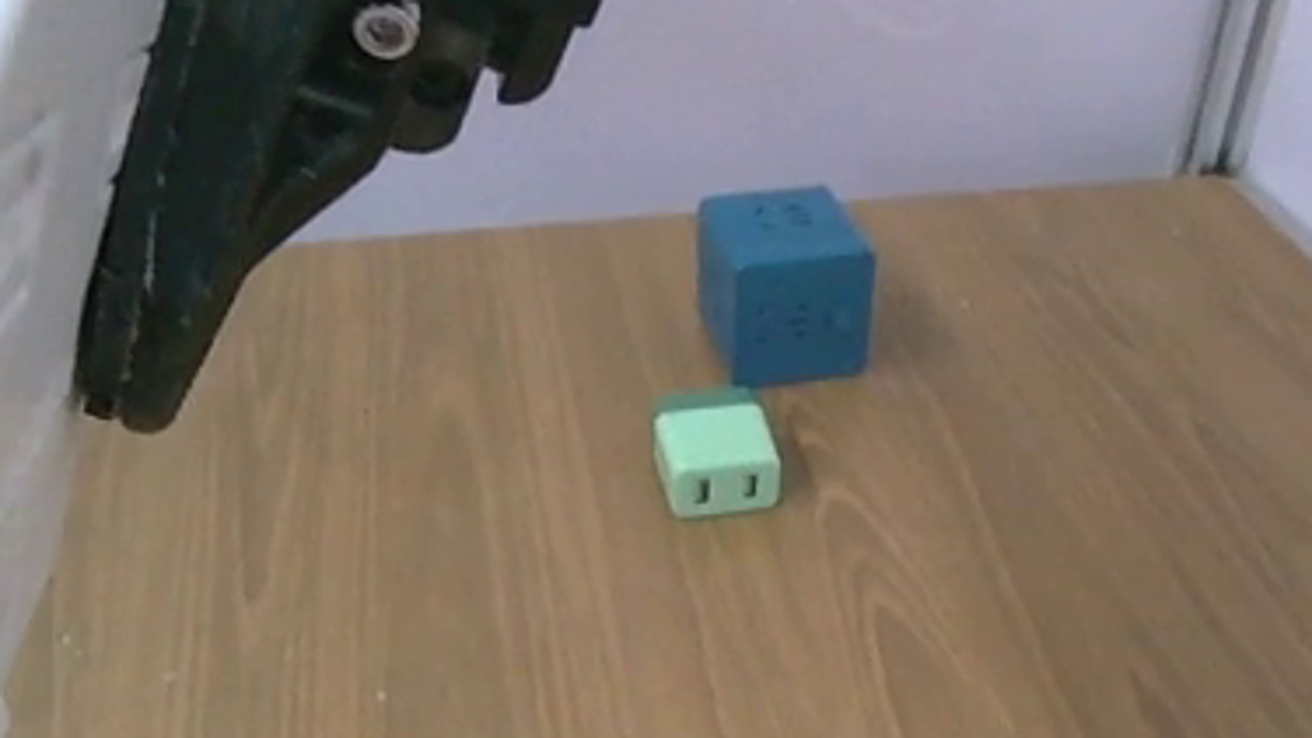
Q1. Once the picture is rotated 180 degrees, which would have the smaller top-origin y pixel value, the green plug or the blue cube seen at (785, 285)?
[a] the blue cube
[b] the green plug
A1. b

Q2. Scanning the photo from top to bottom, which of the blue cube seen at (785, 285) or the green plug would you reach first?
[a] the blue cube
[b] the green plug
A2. a

